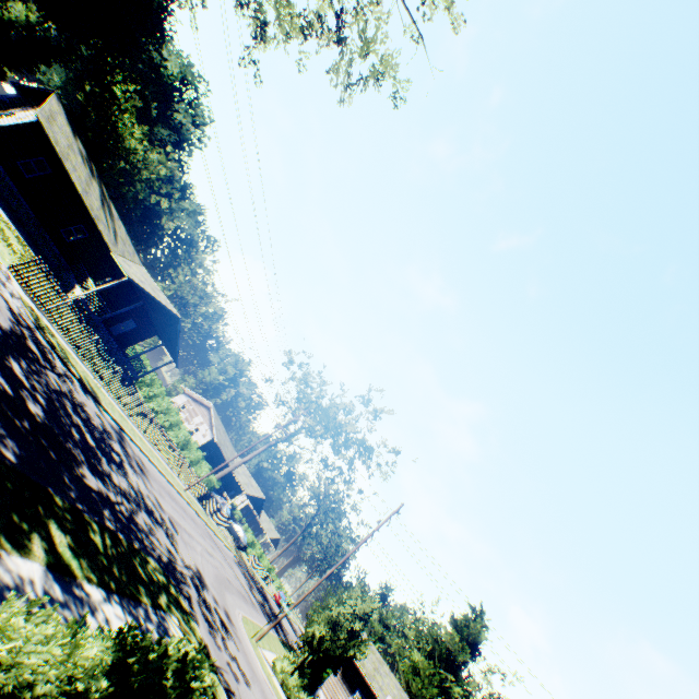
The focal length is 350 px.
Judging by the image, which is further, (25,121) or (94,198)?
(94,198)

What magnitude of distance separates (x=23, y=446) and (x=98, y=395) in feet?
36.0

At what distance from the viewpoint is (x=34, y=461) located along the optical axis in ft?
25.2

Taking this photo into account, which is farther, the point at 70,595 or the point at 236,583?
the point at 236,583

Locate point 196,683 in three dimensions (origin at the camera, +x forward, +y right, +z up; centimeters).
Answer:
(725, -318, -693)

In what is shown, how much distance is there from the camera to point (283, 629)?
4269cm

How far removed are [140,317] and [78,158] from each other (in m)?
14.4

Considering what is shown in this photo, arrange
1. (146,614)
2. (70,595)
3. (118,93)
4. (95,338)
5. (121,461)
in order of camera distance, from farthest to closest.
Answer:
1. (118,93)
2. (95,338)
3. (121,461)
4. (146,614)
5. (70,595)

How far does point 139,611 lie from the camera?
8.11m

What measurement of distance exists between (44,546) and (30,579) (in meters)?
0.91

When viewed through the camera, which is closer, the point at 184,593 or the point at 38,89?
the point at 184,593

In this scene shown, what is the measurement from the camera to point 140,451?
20.1 m

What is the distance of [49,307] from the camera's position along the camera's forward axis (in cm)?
1639

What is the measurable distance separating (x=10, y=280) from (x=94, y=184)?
20981 millimetres

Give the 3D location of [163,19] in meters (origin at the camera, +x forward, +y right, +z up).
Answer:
(41.25, -21.98, 38.99)

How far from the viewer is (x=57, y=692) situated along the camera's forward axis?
3.86m

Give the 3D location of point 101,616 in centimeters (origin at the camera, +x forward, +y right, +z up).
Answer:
(649, -461, -496)

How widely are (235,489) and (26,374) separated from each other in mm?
57922

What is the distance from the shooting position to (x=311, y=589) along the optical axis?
2164 centimetres

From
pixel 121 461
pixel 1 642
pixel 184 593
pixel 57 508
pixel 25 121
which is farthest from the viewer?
pixel 25 121

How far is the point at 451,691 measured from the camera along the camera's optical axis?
123 feet

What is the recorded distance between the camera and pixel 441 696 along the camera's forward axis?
123 feet

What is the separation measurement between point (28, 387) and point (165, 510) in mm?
10386
